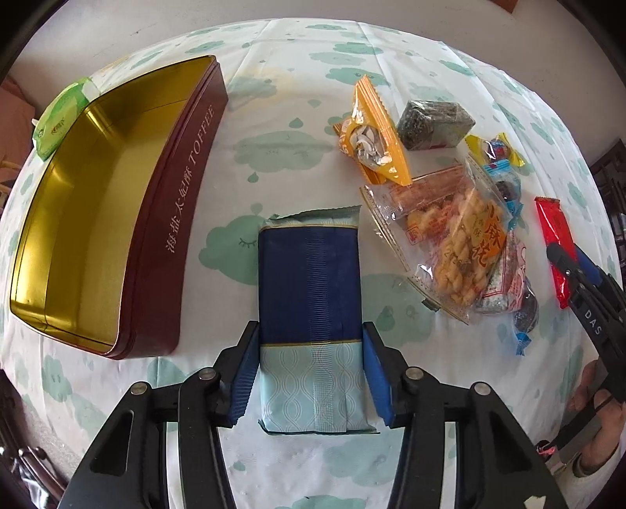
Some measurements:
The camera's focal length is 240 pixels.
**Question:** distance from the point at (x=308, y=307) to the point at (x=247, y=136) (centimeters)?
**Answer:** 14 cm

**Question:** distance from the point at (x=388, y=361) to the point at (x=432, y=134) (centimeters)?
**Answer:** 17 cm

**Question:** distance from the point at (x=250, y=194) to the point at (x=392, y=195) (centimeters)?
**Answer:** 9 cm

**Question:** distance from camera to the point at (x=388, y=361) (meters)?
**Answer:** 0.08 m

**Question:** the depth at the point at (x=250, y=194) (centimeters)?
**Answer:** 15 cm

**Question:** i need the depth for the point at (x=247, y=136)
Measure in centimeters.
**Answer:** 17 cm

